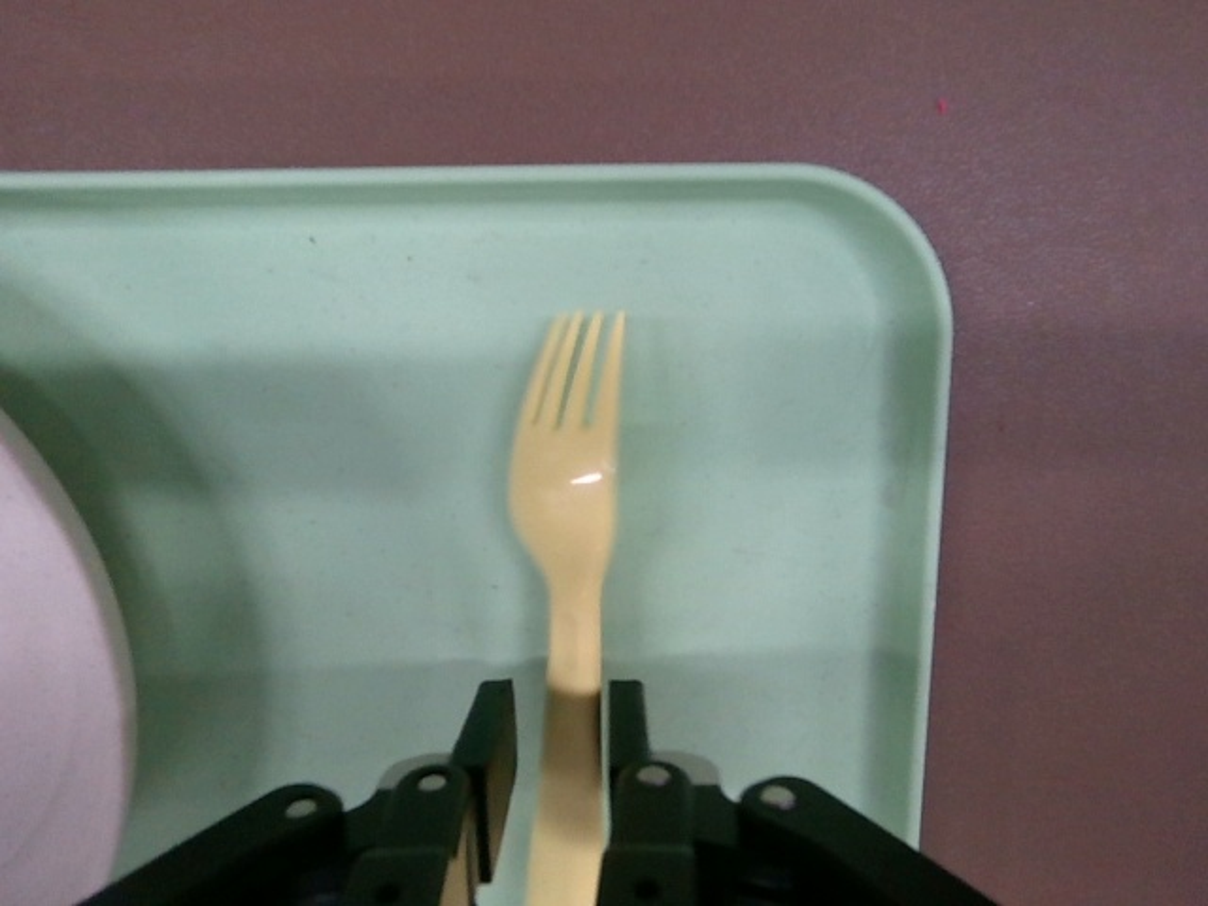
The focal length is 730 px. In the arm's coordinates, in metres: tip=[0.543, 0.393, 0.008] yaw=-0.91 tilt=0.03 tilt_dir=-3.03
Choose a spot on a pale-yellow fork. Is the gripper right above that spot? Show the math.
Pale-yellow fork: pixel (570, 495)
Going straight down, the gripper lands at: (560, 721)
Gap right in the picture ~ 0.003 m
Gap up in the picture ~ 0.052 m
Picture right, in the arm's axes = (cos(yaw), sin(yaw)) = (cos(-0.91), sin(-0.91)) = (0.614, -0.790)
Picture up, in the arm's axes = (-sin(yaw), cos(yaw)) = (0.790, 0.614)
Move = gap right * picture right + gap up * picture up = 0.003 * (0.614, -0.790) + 0.052 * (0.790, 0.614) = (0.043, 0.030) m
Goal = tip + move = (0.543, 0.393) + (0.043, 0.030) = (0.586, 0.423) m
Distance to move = sqrt(0.043**2 + 0.030**2) = 0.052 m
Lined up (within 0.02 m)? 0.052 >= 0.02, so no
